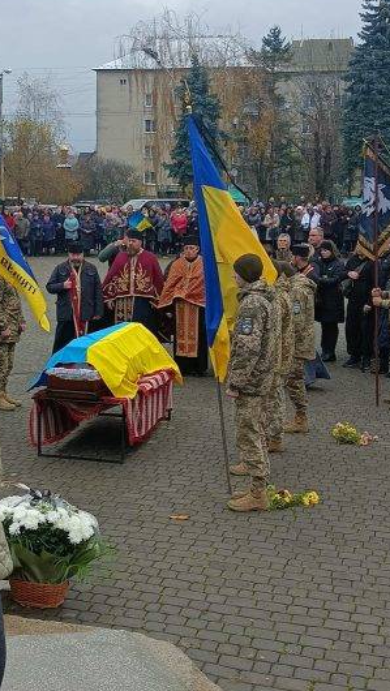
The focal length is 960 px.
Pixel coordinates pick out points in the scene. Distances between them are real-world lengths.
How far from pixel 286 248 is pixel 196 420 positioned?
2612 millimetres

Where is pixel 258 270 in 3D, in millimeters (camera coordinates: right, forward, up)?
(512, 7724, 604)

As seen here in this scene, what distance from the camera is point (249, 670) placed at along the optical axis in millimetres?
5226

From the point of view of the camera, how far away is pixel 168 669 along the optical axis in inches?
197

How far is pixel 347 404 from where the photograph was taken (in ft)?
39.5

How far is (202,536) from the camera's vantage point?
7.28 metres

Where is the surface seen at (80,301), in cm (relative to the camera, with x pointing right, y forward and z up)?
(-143, 1189, 55)

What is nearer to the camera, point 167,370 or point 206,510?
point 206,510

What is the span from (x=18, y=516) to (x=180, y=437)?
4.67 m

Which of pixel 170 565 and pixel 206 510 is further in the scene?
pixel 206 510

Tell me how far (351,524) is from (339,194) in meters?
50.2

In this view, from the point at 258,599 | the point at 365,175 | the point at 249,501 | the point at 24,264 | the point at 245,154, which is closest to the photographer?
the point at 258,599

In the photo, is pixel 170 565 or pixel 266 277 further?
pixel 266 277

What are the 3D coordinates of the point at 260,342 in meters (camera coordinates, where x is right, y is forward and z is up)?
(0.53, 7.78, 0.03)

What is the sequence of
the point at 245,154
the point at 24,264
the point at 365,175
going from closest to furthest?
the point at 24,264
the point at 365,175
the point at 245,154

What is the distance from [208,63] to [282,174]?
308 inches

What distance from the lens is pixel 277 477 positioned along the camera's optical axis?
351 inches

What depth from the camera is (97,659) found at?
5091 mm

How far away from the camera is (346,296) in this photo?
14387 millimetres

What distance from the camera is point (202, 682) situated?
4903 millimetres

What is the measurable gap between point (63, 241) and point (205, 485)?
2769cm

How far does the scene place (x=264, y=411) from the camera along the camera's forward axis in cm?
797

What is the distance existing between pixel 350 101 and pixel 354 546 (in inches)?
1622
